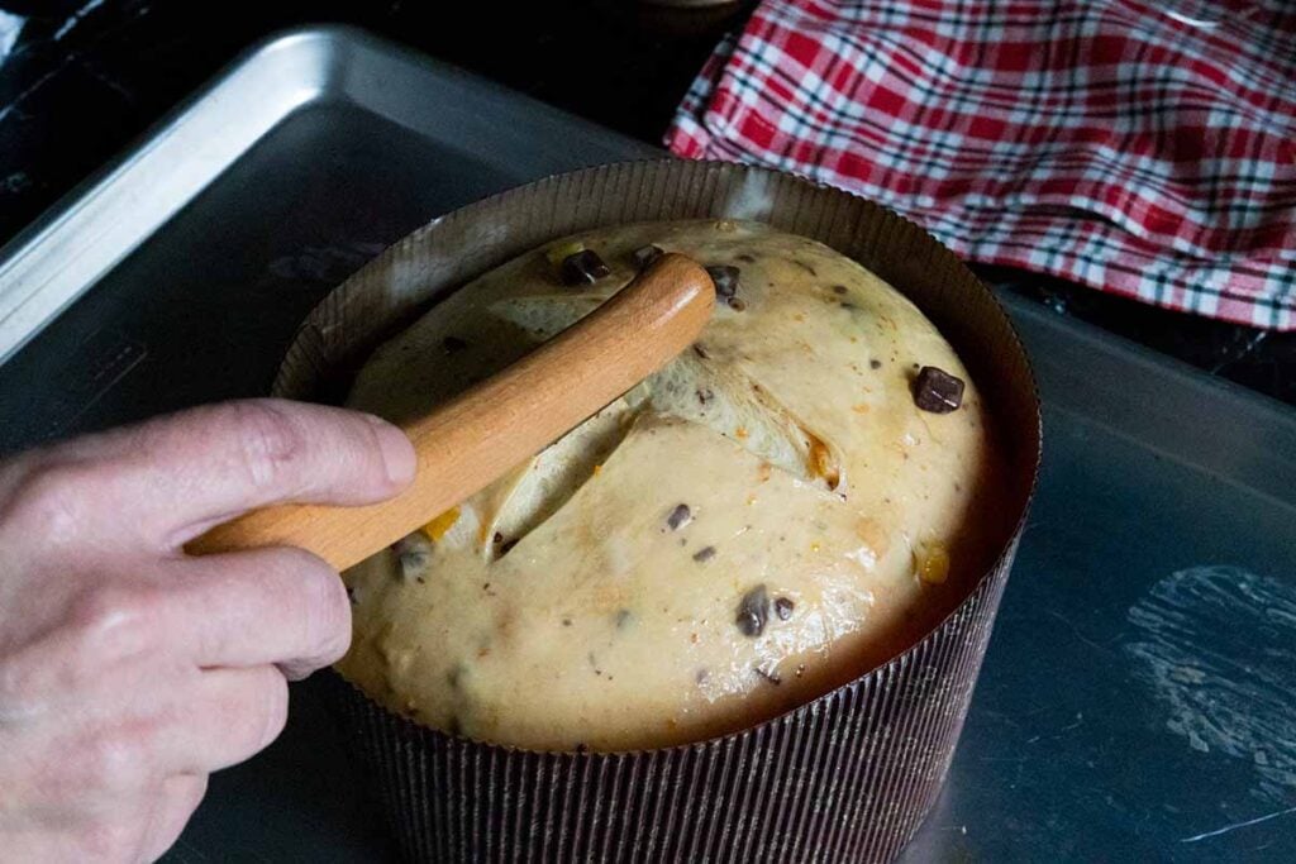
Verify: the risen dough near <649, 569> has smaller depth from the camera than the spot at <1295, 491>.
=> Yes
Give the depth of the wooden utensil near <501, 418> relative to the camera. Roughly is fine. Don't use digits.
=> Forty-nine centimetres
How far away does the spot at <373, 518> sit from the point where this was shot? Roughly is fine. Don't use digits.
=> Forty-seven centimetres
